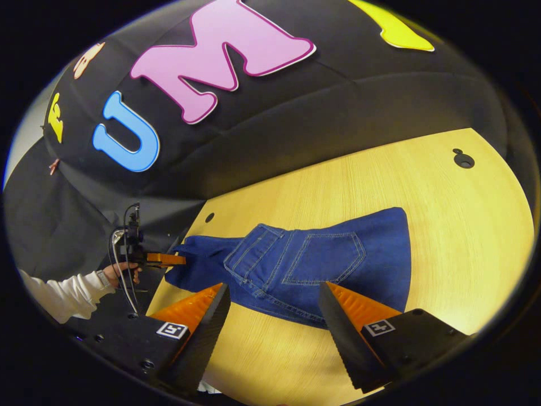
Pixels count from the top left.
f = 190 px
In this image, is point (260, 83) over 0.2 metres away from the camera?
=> yes
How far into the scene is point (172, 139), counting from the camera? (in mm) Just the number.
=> 459
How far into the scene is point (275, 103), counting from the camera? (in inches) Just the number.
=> 13.8
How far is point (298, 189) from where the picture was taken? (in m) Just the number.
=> 0.496
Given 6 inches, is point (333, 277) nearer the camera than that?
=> no
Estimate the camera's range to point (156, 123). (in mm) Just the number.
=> 407
